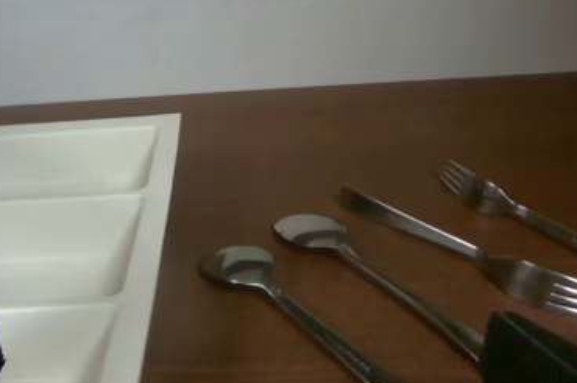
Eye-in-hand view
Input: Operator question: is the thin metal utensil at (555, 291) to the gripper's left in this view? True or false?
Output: false
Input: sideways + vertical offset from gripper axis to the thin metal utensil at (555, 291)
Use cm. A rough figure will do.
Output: 20 cm to the right, 14 cm down.
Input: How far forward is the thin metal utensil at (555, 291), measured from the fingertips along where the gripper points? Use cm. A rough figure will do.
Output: 18 cm.
